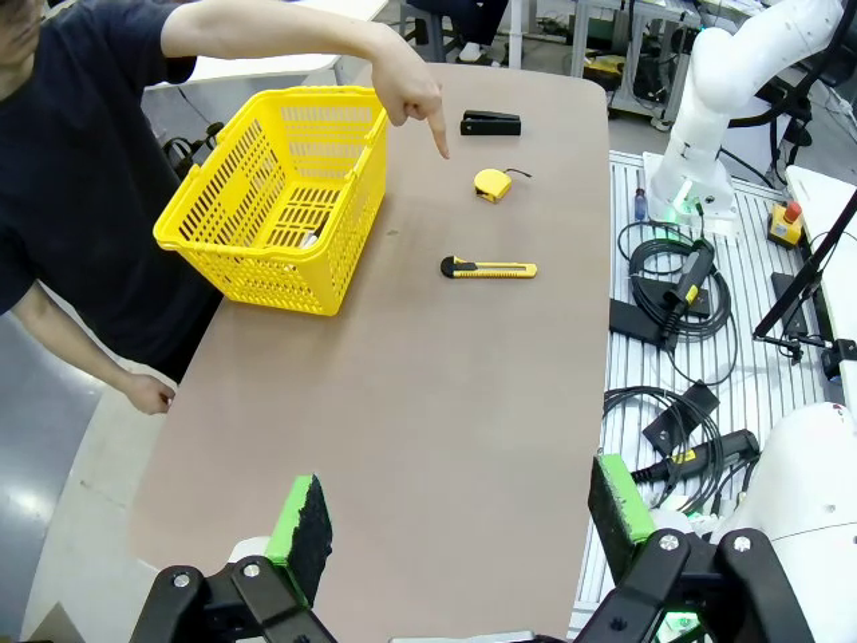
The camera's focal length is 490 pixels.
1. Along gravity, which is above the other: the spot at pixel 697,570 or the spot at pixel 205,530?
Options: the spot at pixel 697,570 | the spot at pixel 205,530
the spot at pixel 697,570
